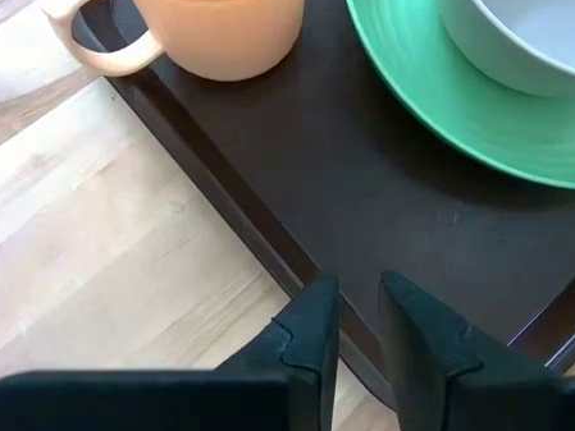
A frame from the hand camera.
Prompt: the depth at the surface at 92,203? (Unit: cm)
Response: 23.8

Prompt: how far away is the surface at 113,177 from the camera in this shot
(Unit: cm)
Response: 24.0

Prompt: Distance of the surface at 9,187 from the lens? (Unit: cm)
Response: 24.0

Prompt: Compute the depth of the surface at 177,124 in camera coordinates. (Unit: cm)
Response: 23.0

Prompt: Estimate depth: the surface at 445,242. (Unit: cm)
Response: 23.1

